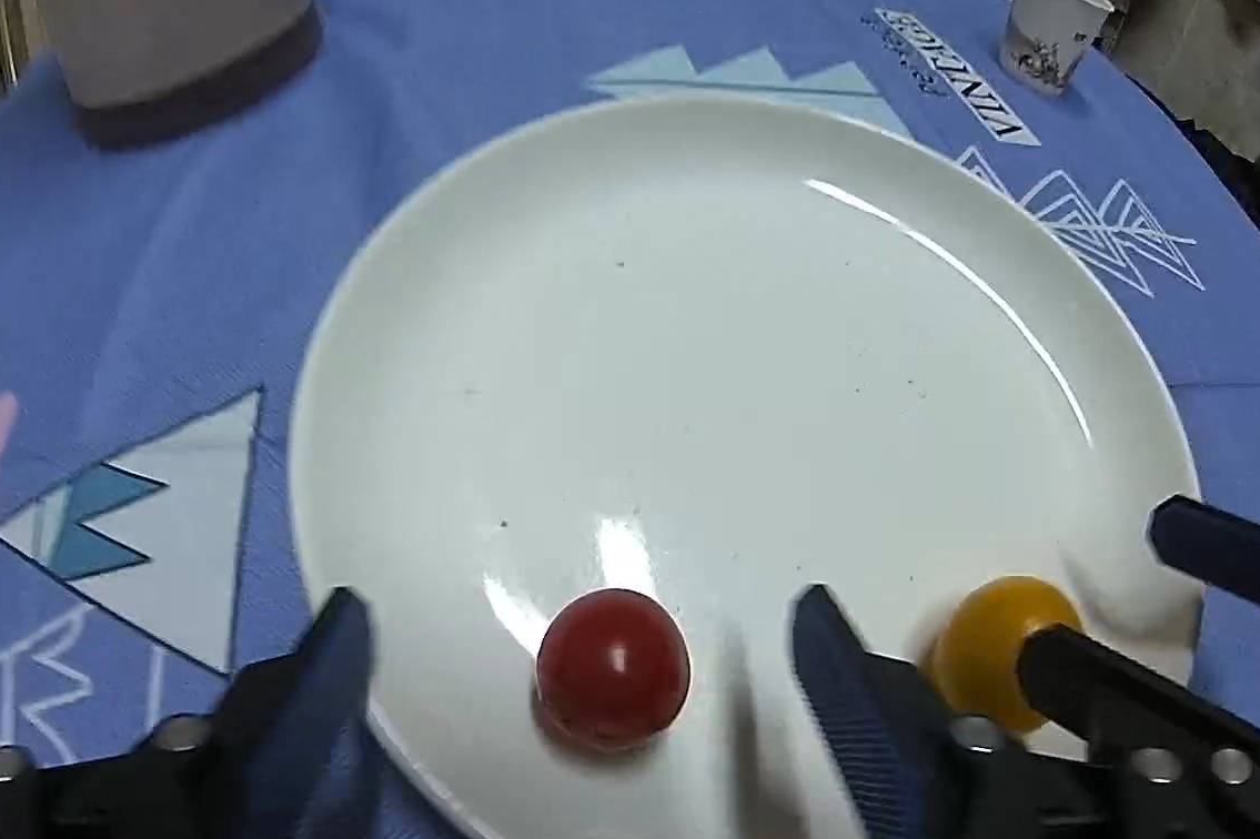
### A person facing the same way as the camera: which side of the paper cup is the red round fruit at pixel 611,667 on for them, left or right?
left

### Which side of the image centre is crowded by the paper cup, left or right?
right

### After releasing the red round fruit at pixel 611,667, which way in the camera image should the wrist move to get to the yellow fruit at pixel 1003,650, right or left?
right

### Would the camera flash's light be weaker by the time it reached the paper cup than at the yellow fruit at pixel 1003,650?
yes

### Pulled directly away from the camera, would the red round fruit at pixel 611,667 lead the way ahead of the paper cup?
no

